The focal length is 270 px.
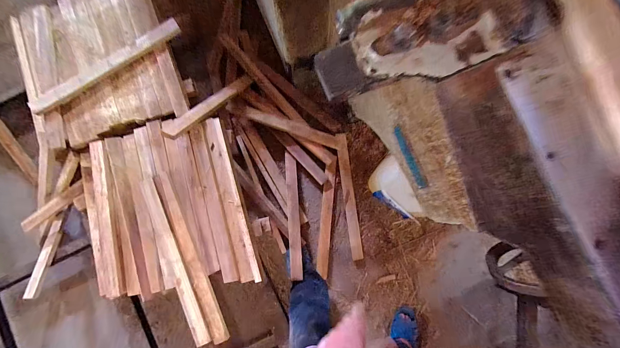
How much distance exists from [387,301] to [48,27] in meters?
1.50

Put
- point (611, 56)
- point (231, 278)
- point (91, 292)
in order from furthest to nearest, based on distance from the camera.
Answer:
point (91, 292)
point (231, 278)
point (611, 56)

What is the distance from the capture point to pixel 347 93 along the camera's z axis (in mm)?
306

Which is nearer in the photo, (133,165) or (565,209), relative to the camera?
(565,209)

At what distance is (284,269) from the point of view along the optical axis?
1092 millimetres

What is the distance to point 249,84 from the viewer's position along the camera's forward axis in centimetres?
113.9

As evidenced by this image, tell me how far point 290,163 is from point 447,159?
27.67 inches

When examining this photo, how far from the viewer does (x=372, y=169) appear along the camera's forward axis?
112.6 cm

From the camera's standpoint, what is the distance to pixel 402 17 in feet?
0.95

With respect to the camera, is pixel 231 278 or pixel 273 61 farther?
pixel 273 61

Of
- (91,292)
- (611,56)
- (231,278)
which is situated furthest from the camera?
(91,292)

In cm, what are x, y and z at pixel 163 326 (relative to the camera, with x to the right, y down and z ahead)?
(-59.3, 61.6, 109.4)

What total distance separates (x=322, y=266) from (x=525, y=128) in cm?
89.4

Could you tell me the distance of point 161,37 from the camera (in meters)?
0.86

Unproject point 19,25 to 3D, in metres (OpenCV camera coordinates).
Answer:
(-0.935, -0.479, 0.871)

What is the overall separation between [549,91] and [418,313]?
1.00 meters

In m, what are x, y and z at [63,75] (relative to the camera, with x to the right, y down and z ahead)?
(-0.757, -0.302, 0.832)

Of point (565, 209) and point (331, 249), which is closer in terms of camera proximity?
point (565, 209)

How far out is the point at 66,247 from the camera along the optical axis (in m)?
1.01

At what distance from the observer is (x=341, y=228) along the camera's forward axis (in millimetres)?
1090

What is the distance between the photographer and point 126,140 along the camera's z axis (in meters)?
0.83

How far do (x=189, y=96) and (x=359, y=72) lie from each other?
754 mm

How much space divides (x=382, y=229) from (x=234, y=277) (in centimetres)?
60.0
